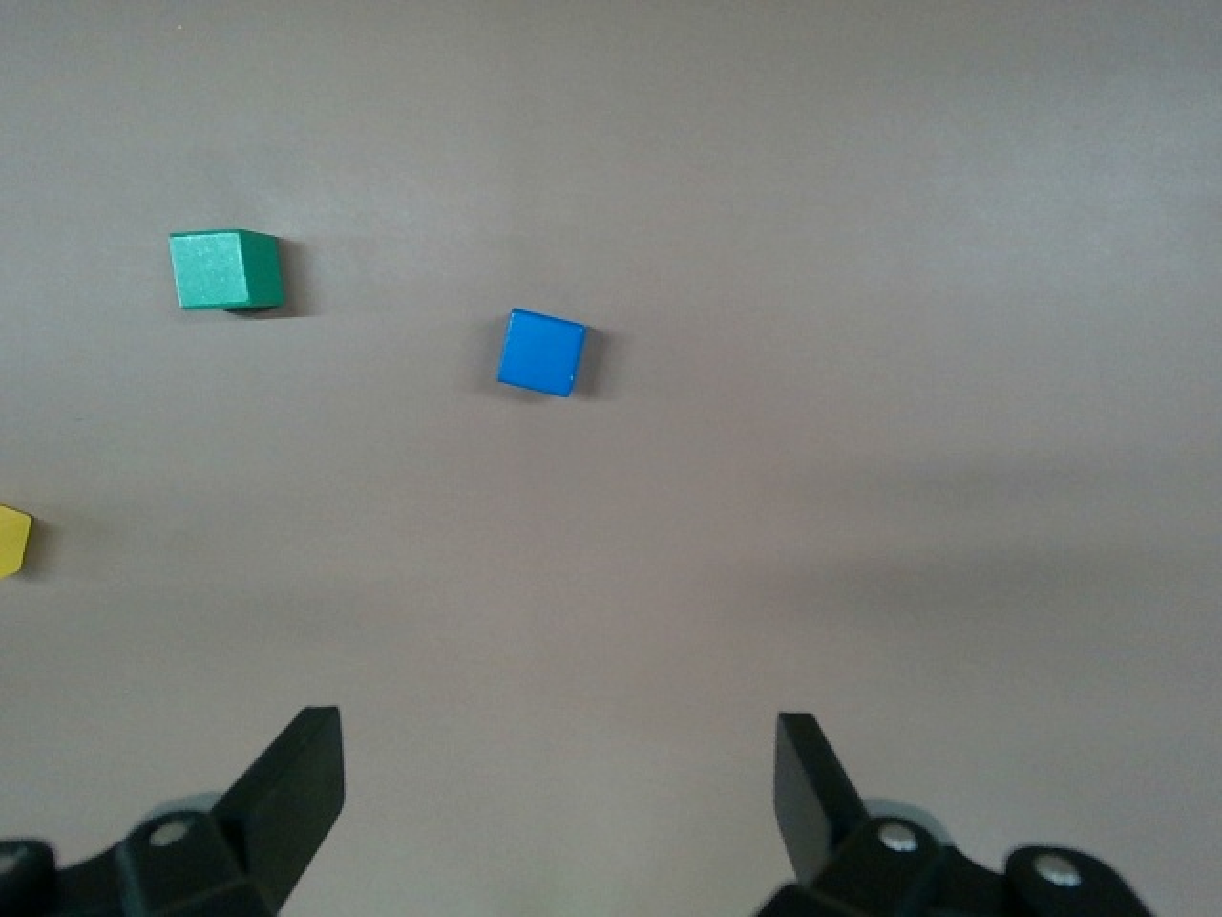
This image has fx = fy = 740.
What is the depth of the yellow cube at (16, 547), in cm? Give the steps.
Real size ~ 4.7 cm
Opposite edges: (16, 511), (16, 572)
Size in the image = 572 - 511 = 61 px
Distance = focal length * real size / size in the image = 740 * 4.7 / 61 = 57.0 cm
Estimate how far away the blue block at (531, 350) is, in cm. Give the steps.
Real size ~ 4.8 cm
Opposite edges: (504, 344), (579, 362)
Size in the image = sqrt((579 - 504)**2 + (362 - 344)**2) = 77 px
Distance = focal length * real size / size in the image = 740 * 4.8 / 77 = 46.1 cm
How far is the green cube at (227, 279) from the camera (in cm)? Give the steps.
Real size ~ 5.1 cm
Opposite edges: (227, 230), (227, 308)
Size in the image = 308 - 230 = 78 px
Distance = focal length * real size / size in the image = 740 * 5.1 / 78 = 48.4 cm
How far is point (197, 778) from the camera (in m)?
0.607
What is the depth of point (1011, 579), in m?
0.556
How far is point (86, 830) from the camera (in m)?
0.619
